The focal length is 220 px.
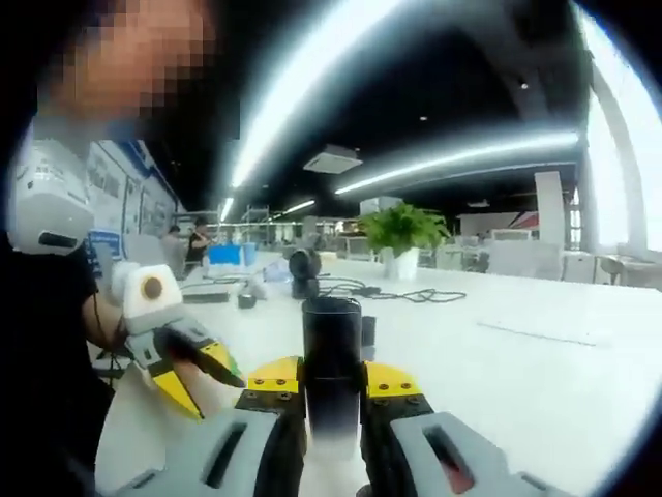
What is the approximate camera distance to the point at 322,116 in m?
2.62

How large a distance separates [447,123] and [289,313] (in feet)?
10.91

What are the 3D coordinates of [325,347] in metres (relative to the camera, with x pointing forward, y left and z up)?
(0.093, 0.007, -0.041)

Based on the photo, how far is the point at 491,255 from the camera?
3.390 ft

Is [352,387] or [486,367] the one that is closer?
[352,387]

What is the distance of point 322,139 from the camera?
3241 mm

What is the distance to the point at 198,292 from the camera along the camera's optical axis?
618 mm

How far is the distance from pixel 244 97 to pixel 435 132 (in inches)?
109.18

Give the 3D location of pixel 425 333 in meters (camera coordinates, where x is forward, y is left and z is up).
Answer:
(0.342, -0.146, -0.134)

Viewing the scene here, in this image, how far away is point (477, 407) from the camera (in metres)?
0.14

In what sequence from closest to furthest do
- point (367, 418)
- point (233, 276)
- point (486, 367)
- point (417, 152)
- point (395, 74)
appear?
1. point (367, 418)
2. point (486, 367)
3. point (233, 276)
4. point (395, 74)
5. point (417, 152)

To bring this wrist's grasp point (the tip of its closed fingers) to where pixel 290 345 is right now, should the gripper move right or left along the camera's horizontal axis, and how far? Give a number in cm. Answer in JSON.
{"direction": "left", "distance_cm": 9.0}

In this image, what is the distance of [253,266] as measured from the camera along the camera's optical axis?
52.59 inches

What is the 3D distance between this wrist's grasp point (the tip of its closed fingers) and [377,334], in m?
0.24

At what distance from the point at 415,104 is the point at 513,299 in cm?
274.6

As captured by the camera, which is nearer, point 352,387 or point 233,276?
point 352,387

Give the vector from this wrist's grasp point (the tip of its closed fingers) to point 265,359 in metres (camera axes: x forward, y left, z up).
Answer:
(0.138, 0.115, -0.088)

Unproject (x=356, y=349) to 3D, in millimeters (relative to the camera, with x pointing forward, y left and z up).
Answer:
(97, -7, -44)

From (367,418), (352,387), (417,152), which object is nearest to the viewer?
(367,418)

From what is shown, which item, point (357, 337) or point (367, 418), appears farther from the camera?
point (357, 337)

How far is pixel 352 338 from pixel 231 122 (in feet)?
11.38

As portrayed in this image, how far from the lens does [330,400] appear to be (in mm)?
91

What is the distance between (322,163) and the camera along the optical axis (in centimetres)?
386.1

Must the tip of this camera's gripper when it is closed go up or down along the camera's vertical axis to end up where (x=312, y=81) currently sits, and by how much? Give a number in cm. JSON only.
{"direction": "up", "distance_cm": 203.7}

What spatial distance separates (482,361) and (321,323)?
0.862 feet

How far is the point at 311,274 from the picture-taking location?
1.949ft

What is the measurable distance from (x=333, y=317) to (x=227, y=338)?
1.050 feet
